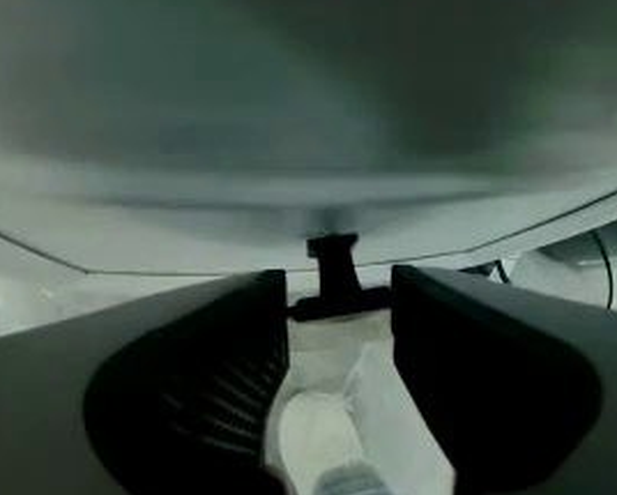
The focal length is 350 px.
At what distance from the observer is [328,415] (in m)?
0.570

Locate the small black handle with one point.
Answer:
[332, 261]

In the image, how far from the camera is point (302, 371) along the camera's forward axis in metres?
0.593

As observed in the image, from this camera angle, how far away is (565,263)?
764 mm

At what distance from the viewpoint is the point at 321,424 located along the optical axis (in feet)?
1.860

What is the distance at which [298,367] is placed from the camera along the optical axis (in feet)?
1.950
